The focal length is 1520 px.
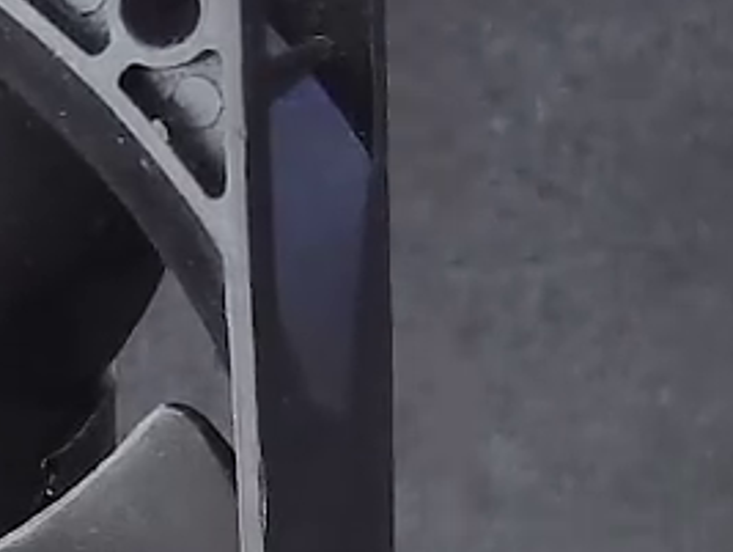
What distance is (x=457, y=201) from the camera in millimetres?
261

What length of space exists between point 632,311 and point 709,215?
0.070 feet

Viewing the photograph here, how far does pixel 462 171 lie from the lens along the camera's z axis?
261 millimetres

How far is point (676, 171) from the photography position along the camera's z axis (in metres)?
0.25

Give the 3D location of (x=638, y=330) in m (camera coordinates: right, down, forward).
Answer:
(0.046, 0.009, 0.255)

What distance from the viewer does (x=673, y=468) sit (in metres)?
0.26

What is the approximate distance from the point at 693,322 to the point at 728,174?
0.086 feet

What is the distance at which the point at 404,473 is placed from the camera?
10.54 inches

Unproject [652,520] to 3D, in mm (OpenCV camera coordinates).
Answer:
(50, 42, 257)

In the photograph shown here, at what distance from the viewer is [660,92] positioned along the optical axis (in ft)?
0.82

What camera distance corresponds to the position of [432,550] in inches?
10.57

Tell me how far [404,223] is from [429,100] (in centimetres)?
2.2

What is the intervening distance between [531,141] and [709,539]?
7.5 cm

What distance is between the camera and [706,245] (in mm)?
251

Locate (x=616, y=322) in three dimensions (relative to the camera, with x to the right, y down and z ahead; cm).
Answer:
(4.3, 0.8, 25.6)

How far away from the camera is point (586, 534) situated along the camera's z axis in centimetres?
26.1
